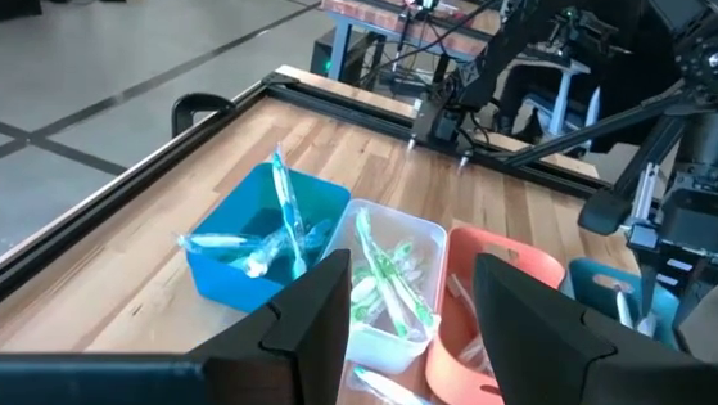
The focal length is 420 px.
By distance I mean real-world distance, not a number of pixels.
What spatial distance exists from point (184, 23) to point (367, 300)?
3.733 metres

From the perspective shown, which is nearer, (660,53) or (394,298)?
(394,298)

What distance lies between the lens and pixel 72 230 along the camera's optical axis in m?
0.453

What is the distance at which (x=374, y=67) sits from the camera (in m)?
2.750

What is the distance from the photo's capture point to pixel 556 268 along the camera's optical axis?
0.477 m

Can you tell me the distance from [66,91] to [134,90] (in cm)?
32.5

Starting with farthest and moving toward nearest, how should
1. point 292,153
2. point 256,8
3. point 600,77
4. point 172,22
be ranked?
point 256,8 → point 172,22 → point 600,77 → point 292,153

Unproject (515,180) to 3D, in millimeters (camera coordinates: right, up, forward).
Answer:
(302, 42, 786)

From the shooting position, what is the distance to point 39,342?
0.363 meters

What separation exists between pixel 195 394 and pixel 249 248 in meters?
0.415

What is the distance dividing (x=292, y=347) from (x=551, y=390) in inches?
1.70

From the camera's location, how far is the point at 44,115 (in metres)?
2.084

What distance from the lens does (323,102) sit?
84.5 cm

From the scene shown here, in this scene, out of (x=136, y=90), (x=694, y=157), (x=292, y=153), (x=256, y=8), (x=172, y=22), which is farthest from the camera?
(x=256, y=8)

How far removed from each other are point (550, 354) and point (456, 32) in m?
1.815

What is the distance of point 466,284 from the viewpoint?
1.685 ft

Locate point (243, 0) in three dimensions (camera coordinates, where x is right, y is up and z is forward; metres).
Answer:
(-1.186, 2.081, 4.334)

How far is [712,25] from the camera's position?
0.357 m

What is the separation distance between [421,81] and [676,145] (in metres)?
2.166

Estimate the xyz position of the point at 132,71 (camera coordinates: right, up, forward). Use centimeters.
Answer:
(-140.4, 81.6, 263.9)

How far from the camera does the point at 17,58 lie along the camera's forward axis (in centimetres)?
245.7

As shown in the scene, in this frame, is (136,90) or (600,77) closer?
(600,77)

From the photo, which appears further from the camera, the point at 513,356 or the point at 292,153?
the point at 292,153
